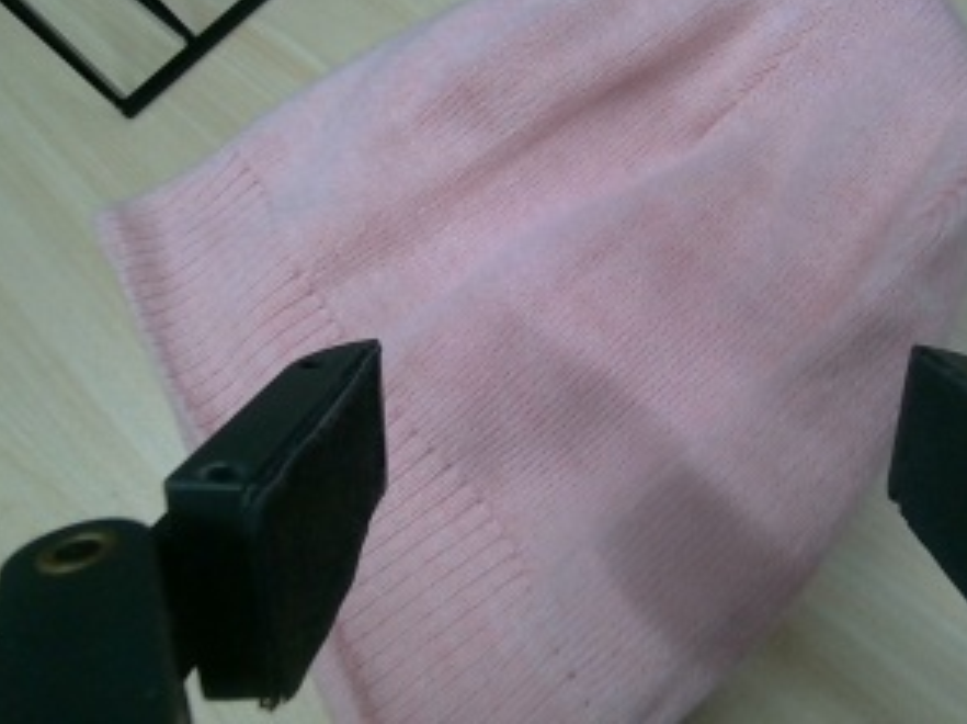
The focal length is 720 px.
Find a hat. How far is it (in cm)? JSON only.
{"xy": [596, 264], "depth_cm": 16.1}
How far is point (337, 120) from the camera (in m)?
0.189
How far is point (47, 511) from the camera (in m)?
0.196
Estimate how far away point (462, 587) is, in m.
0.152
